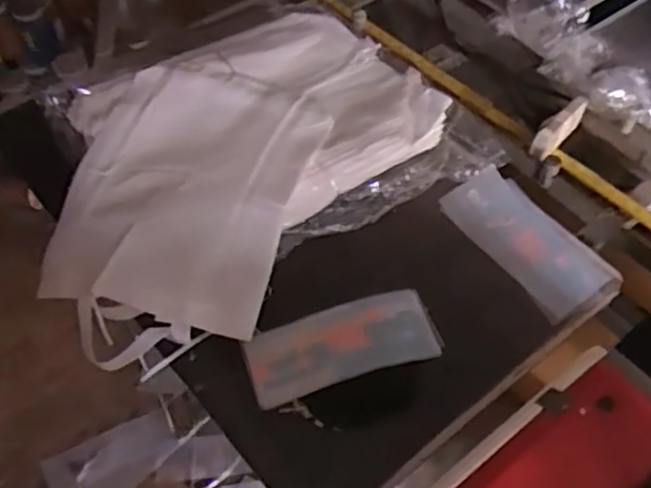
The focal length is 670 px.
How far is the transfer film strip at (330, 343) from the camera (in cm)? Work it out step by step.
Edges: (249, 375), (430, 318)
Real size ≈ 24.1 cm
Size in the image = √((430 - 249)² + (375 - 318)²) = 190 px
Distance = focal length · real size / size in the image = 670 · 24.1 / 190 = 85.0 cm
